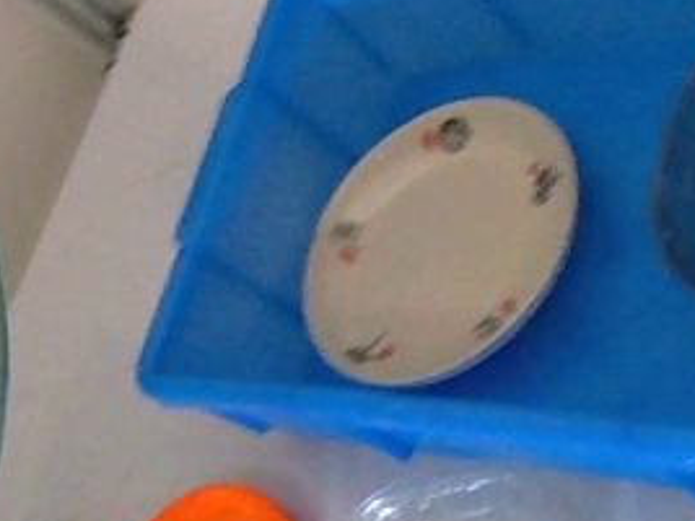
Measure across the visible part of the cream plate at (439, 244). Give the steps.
Actual span ≈ 15.2 cm
Edge pixels: (326, 359), (557, 128)
Apparent span = sqrt((557 - 326)^2 + (359 - 128)^2) = 327 px
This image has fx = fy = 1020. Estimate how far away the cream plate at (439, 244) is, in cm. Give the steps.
Distance = focal length * actual span / apparent span = 1020 * 15.2 / 327 = 47.4 cm
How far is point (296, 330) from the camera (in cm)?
53.4
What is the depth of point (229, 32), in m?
0.714
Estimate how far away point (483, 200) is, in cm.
49.2
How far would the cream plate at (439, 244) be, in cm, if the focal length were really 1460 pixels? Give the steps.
Distance = focal length * actual span / apparent span = 1460 * 15.2 / 327 = 67.9 cm
